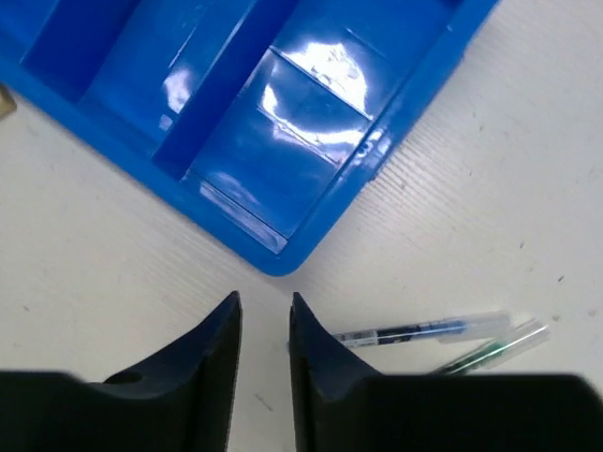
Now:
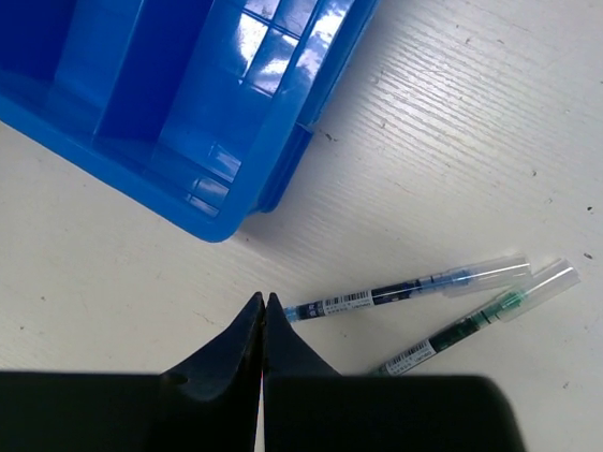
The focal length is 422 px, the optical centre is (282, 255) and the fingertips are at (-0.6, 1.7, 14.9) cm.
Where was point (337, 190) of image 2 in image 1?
[354, 237]
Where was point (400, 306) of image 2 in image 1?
[400, 346]
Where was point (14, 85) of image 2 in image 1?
[66, 93]
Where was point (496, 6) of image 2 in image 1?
[504, 106]
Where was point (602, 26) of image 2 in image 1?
[582, 138]
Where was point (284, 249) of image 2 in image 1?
[298, 285]
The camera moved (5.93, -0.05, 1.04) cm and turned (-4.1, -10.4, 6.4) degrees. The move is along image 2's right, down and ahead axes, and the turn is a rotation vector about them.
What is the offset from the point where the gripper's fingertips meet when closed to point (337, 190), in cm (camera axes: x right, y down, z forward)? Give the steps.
Match in image 1: (354, 237)
Lens distortion: small
With the camera's turn undone = (354, 237) rotated by (4.1, 10.4, -6.4) degrees = (433, 192)
Disparity in x = 433 - 337 = 96 px
Pixels from centre = 433 - 282 = 151 px
Depth = (focal length * move right - pixels from centre * move ahead) / disparity = (422 * 5.93 - 151 * 1.04) / 96 = (2502.46 - 157.04) / 96 = 2345.42 / 96 = 24.4 cm
Right of the camera = (x - centre x) * depth / focal length = (337 - 282) * 24.4 / 422 = 3.2 cm
Down from the camera = (y - centre y) * depth / focal length = (190 - 255) * 24.4 / 422 = -3.8 cm
From the fingertips = (right, down, depth) - fingertips = (3.2, -3.8, 24.4) - (-0.6, 1.7, 14.9) = (3.8, -5.5, 9.5) cm
Between the fingers? no
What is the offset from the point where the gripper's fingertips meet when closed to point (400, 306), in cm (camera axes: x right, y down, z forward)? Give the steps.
Match in image 1: (400, 346)
Lens distortion: small
With the camera's turn undone = (400, 346) rotated by (4.1, 10.4, -6.4) degrees = (494, 301)
Disparity in x = 494 - 400 = 94 px
Pixels from centre = 494 - 282 = 212 px
Depth = (focal length * move right - pixels from centre * move ahead) / disparity = (422 * 5.93 - 212 * 1.04) / 94 = (2502.46 - 220.48) / 94 = 2281.98 / 94 = 24.3 cm
Right of the camera = (x - centre x) * depth / focal length = (400 - 282) * 24.3 / 422 = 6.8 cm
Down from the camera = (y - centre y) * depth / focal length = (306 - 255) * 24.3 / 422 = 2.9 cm
From the fingertips = (right, down, depth) - fingertips = (6.8, 2.9, 24.3) - (-0.6, 1.7, 14.9) = (7.4, 1.2, 9.4) cm
Between the fingers? no
